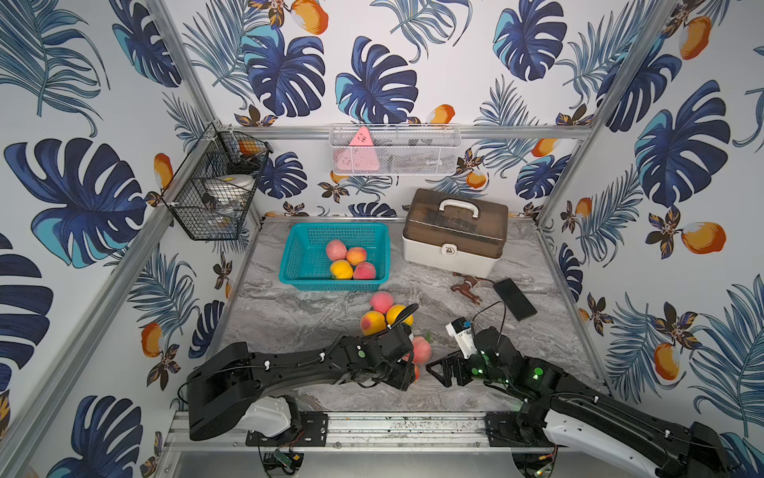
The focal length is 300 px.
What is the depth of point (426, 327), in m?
0.945
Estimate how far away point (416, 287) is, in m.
1.040
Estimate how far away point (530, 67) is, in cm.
82.0
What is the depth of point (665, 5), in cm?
69.6
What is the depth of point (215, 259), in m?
0.997
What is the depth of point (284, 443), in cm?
67.2
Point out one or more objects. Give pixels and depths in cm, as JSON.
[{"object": "white bowl in wire basket", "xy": [227, 188], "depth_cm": 81.1}, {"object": "brown white storage box", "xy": [463, 233], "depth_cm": 91.5}, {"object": "black phone", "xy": [519, 304], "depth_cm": 98.2}, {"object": "aluminium base rail", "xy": [309, 431], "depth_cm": 75.5}, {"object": "pink triangle object", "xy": [361, 155], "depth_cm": 90.9}]
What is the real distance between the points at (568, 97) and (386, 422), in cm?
106.2
